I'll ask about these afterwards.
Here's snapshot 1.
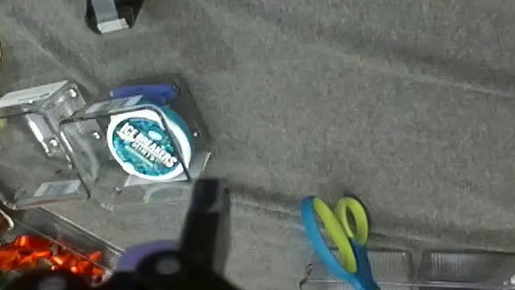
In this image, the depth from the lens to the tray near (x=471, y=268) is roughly 0.643m.
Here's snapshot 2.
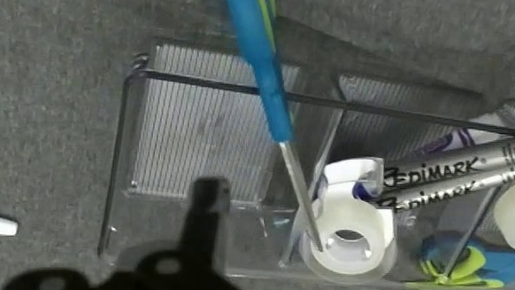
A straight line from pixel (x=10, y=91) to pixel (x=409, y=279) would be 0.296m long.
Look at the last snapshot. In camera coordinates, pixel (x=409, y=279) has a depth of 0.469m.
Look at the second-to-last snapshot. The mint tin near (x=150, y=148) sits 0.597m from the camera.
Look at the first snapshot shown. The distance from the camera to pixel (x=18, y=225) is 0.760m.
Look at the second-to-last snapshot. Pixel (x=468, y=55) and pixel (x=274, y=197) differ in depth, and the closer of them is pixel (x=468, y=55).
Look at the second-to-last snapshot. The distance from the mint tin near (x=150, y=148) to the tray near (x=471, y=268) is 0.338m.
